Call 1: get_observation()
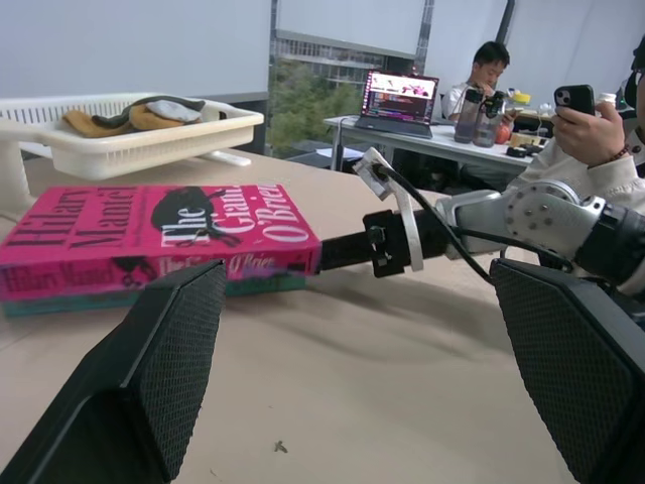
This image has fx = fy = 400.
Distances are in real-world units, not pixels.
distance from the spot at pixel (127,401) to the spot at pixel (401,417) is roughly 231 millimetres
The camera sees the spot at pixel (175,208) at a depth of 377 millimetres.
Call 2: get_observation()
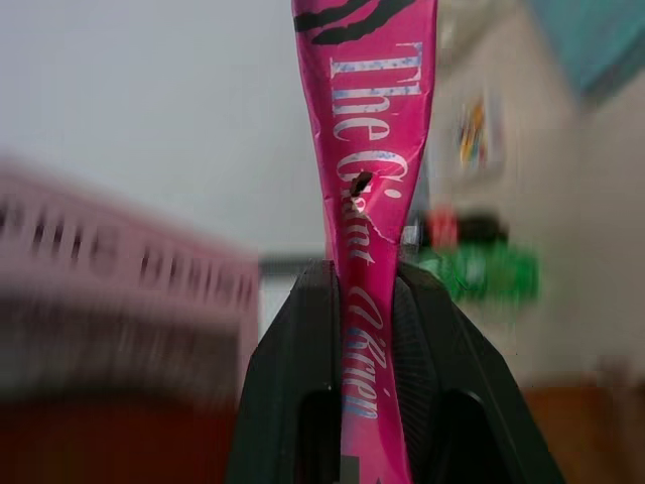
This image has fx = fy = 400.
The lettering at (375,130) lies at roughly 85 millimetres from the camera.
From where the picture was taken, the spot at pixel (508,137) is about 441 millimetres away.
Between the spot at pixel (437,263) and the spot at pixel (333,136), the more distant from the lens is the spot at pixel (437,263).
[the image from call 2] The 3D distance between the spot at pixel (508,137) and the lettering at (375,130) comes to 417 millimetres.
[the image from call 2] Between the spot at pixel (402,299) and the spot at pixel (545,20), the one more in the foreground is the spot at pixel (402,299).
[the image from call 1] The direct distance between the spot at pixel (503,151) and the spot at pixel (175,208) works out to 1342 millimetres.
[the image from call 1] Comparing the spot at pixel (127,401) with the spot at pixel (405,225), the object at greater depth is the spot at pixel (405,225).
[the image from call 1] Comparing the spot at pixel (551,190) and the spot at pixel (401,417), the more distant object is the spot at pixel (551,190).
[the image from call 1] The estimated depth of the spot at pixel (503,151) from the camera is 1422 millimetres.
